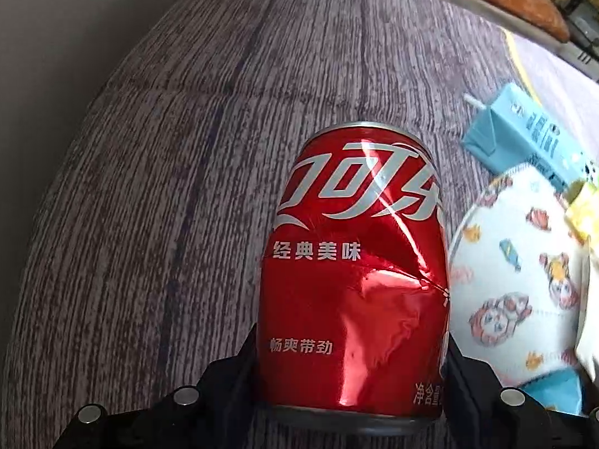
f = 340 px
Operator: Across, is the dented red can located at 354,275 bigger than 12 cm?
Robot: No
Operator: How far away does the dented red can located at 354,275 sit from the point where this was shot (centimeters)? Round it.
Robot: 9
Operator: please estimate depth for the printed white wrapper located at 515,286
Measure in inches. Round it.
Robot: 5
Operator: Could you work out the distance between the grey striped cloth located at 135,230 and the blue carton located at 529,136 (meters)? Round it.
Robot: 0.21
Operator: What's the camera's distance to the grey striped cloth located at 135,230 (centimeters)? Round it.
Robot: 13
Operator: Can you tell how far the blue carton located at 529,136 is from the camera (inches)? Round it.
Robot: 7
